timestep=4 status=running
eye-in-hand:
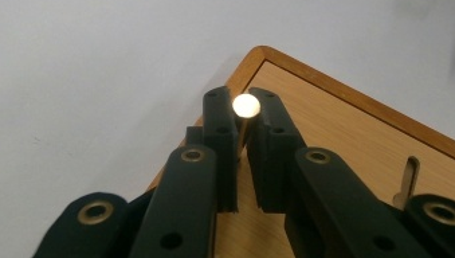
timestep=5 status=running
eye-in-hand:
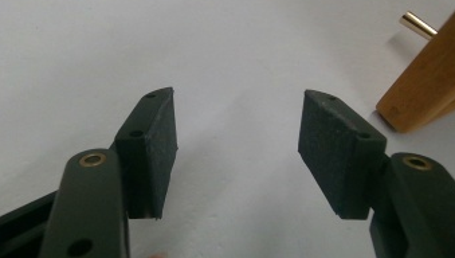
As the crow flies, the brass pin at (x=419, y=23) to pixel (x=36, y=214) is 22.4 cm.
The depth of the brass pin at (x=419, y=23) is 18.7 cm.
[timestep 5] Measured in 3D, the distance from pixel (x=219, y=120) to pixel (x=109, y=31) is 7.8 cm.
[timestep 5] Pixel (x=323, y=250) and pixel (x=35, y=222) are 10.4 cm apart.
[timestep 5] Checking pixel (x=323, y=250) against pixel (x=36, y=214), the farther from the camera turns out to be pixel (x=323, y=250).
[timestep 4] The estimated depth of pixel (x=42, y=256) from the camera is 4.9 cm.
